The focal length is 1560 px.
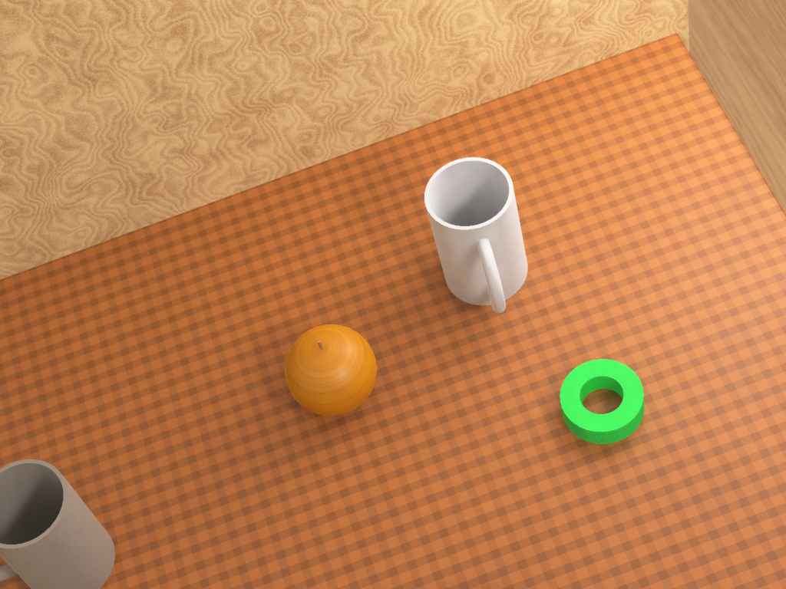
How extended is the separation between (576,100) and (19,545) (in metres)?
0.588

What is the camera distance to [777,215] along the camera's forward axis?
1220mm

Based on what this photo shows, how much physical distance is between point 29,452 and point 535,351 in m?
0.403

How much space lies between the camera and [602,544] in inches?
43.20

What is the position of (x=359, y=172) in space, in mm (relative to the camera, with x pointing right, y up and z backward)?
(-28, 103, -1317)

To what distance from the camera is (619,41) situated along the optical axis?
132.6 centimetres

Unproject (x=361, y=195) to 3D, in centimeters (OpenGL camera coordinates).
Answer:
(-2.6, 8.3, -130.3)

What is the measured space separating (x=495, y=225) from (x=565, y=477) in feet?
0.624

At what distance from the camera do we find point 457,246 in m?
1.159

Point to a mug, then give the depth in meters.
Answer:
[483,244], 1.144 meters

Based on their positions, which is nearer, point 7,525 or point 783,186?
point 7,525

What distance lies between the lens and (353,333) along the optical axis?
116.6 centimetres

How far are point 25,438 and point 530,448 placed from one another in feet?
1.310

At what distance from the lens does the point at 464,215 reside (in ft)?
4.024

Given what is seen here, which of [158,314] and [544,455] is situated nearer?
[544,455]

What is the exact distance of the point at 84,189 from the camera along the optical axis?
4.158 ft

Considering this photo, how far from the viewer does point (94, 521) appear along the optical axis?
112.7cm
